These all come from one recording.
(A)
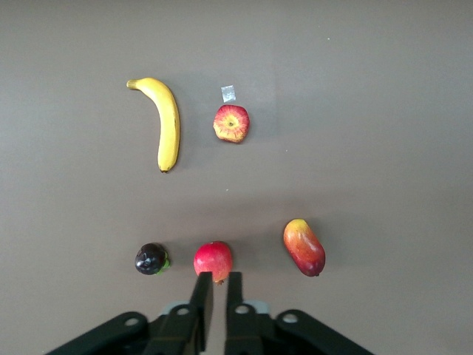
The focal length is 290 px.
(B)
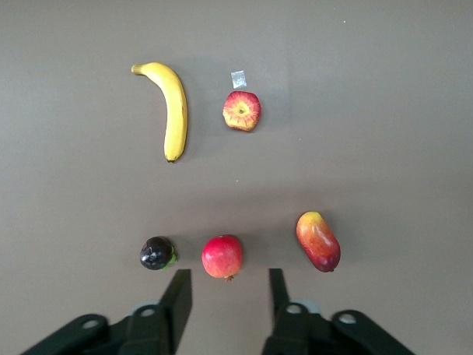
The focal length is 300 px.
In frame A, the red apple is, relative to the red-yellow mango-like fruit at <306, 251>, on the left.
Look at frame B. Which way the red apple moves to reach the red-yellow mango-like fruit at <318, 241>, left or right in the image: right.
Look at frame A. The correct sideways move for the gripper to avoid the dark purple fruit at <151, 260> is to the right.
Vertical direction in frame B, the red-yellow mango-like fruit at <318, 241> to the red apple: up.
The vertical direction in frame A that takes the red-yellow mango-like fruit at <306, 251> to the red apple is up.
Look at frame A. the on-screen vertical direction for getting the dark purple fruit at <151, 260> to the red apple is up
